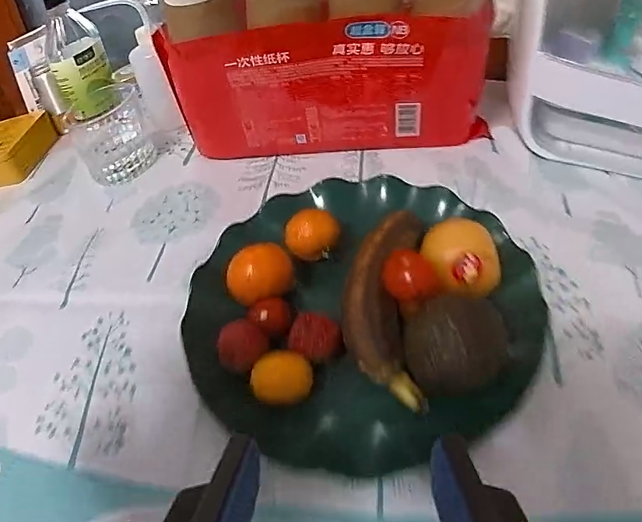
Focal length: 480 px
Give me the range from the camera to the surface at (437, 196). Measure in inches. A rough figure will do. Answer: about 14in
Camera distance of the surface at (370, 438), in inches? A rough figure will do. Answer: about 10in
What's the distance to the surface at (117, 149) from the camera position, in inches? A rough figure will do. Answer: about 18in
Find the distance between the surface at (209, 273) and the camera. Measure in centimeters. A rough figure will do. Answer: about 34cm
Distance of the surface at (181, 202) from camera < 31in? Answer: yes
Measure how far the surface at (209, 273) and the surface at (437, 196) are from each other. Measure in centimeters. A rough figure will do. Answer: about 18cm
